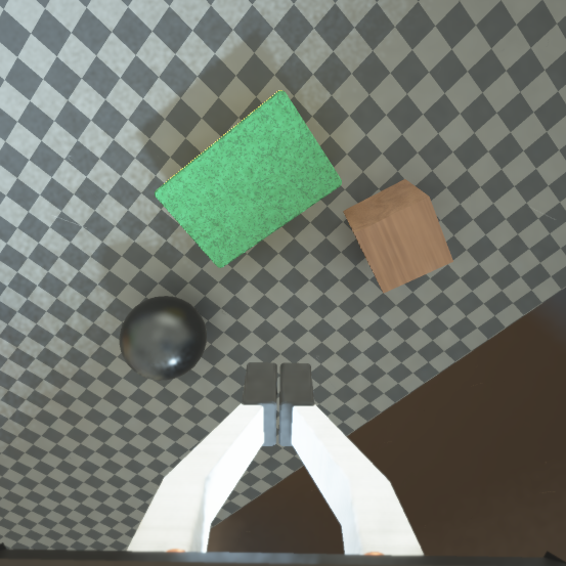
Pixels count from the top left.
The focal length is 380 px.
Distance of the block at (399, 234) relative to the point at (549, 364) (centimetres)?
50.8cm
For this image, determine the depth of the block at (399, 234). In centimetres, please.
24.9cm
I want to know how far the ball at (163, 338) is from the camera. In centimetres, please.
27.3cm
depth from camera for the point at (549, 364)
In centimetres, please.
59.4cm
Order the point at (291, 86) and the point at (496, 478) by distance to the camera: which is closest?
the point at (291, 86)
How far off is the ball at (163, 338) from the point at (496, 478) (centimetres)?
53.3cm
